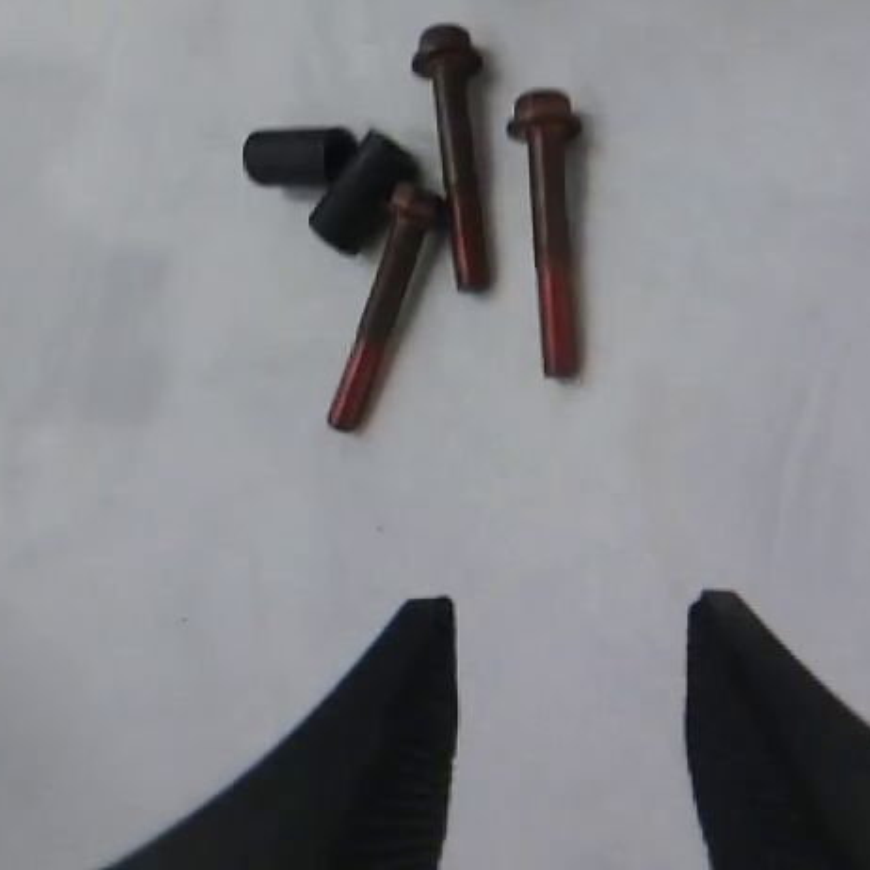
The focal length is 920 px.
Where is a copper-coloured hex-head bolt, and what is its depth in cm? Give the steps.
Position in the image: (543, 121)
Opposite edges: (544, 91), (544, 364)
Apparent span = 364 - 91 = 273 px
True span ≈ 7.1 cm
Depth = focal length * true span / apparent span = 920 * 7.1 / 273 = 23.9 cm
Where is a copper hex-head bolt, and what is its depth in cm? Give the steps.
Position in the image: (413, 206)
Opposite edges: (333, 426), (422, 190)
Apparent span = sqrt((422 - 333)^2 + (426 - 190)^2) = 252 px
True span ≈ 7.3 cm
Depth = focal length * true span / apparent span = 920 * 7.3 / 252 = 26.7 cm
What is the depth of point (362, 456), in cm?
27.1
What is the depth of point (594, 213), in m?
0.246
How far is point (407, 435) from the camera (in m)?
0.265
